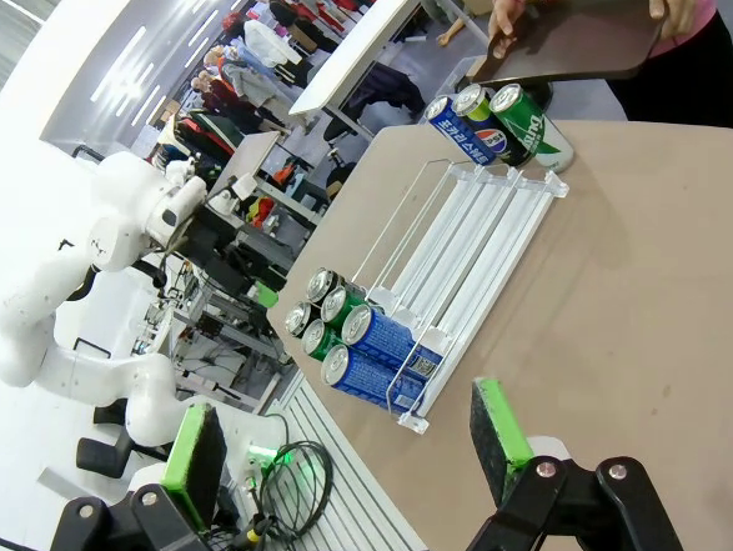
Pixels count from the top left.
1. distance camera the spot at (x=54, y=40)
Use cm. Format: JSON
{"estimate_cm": 330.6}
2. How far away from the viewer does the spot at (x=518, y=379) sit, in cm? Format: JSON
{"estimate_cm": 48.7}
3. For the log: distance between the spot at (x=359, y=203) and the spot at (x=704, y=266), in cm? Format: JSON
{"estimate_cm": 79.0}
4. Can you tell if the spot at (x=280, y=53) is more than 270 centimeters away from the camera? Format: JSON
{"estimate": true}
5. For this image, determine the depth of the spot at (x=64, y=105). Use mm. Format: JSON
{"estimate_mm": 3678}
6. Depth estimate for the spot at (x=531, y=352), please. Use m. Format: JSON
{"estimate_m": 0.490}
